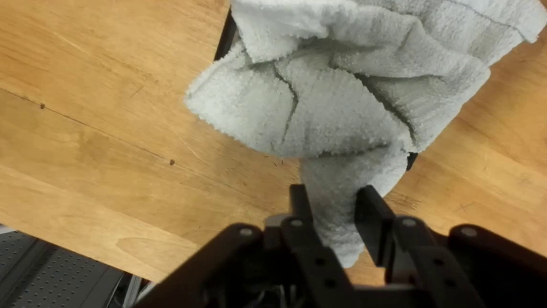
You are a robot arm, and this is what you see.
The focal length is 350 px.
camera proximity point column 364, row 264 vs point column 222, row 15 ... point column 222, row 15
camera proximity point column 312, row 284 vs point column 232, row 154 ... point column 312, row 284
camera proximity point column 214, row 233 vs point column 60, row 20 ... point column 60, row 20
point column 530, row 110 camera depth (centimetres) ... 34
